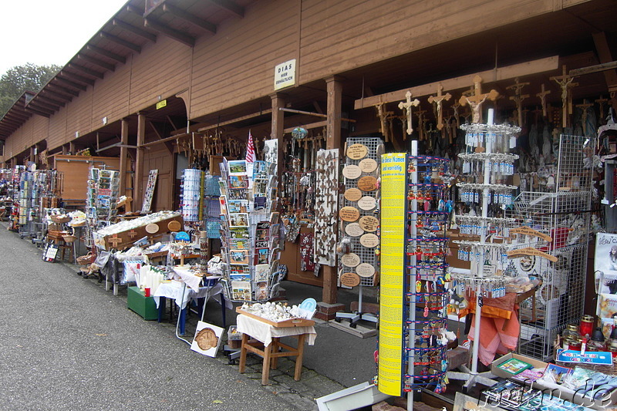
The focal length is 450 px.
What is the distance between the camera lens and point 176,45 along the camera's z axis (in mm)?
12281

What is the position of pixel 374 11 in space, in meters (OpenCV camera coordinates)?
(0.96, -2.83, 6.54)

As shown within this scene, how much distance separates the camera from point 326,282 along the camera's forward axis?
732 centimetres

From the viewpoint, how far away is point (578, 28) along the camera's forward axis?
523 centimetres

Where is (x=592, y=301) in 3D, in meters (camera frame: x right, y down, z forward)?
(3.90, 1.32, 6.13)

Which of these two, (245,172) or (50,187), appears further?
(50,187)

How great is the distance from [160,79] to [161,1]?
341 centimetres

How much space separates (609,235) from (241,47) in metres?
7.49

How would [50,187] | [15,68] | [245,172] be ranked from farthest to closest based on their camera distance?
1. [15,68]
2. [50,187]
3. [245,172]

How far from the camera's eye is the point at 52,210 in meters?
15.0

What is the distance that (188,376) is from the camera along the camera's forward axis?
5020 millimetres

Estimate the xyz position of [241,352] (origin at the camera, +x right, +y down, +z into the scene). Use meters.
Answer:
(-0.78, 1.71, 5.20)

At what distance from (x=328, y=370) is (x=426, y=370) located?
1.80 meters

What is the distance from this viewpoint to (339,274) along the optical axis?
696 cm

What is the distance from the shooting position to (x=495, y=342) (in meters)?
4.25

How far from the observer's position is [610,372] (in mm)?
3877

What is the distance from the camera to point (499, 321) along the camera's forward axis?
167 inches

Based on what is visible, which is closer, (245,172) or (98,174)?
(245,172)

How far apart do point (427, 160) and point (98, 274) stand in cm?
956

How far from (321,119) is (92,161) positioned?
1230 cm

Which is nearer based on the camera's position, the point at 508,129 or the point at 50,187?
the point at 508,129

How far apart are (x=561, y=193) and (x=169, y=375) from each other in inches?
197

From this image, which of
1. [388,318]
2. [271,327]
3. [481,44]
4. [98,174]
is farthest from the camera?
[98,174]
